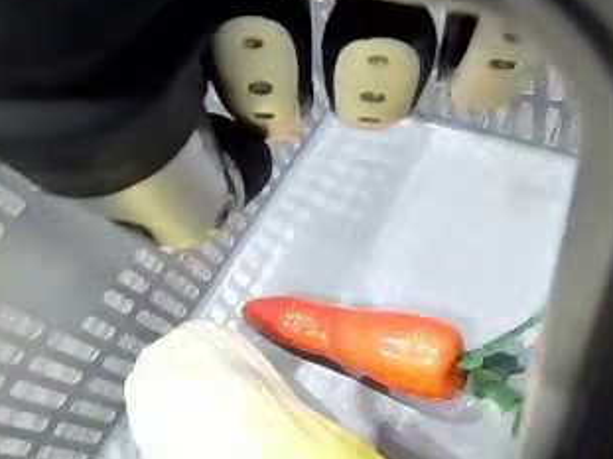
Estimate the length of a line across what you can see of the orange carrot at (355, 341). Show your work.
Real size ~ 12.2 cm
Opposite edges: (246, 316), (461, 365)
Size in pixels = sqrt((461 - 246)**2 + (365 - 316)**2) = 221 px
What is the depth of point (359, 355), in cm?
30.9
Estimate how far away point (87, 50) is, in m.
0.067
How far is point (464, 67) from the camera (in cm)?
10.1
